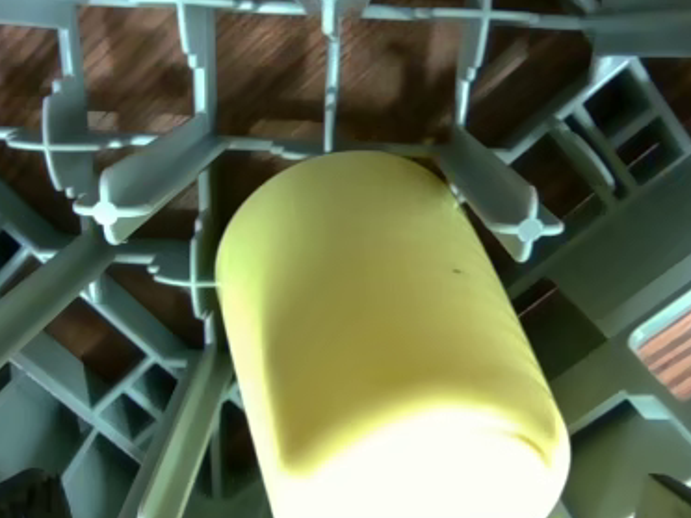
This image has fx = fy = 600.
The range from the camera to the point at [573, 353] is 15.8 cm.
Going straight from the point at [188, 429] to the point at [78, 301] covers 7.7 cm.
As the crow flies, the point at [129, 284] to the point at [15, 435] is 5.9 cm.
